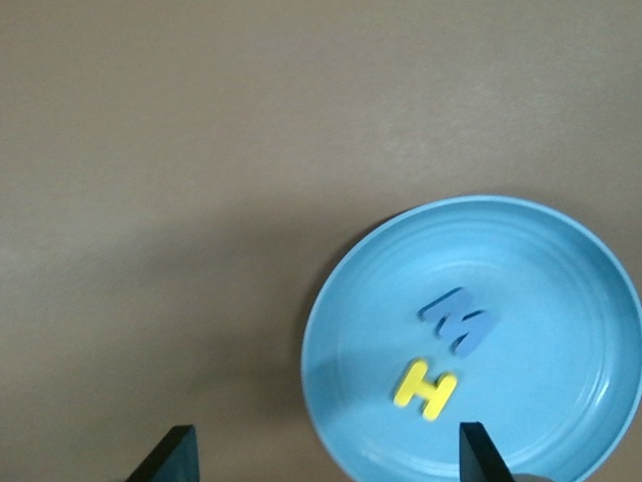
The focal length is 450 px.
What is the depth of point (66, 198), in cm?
26.4
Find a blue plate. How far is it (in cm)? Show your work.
Location: (586, 334)
Opposite edges: (305, 403), (641, 305)
Size in pixels = √((641 − 305)² + (403 − 305)²) = 350 px
Actual size ≈ 19.6 cm
Depth = focal length × actual size ÷ size in pixels = 450 × 19.6 ÷ 350 = 25.2 cm
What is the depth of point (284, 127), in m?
0.256
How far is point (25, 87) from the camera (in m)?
0.254
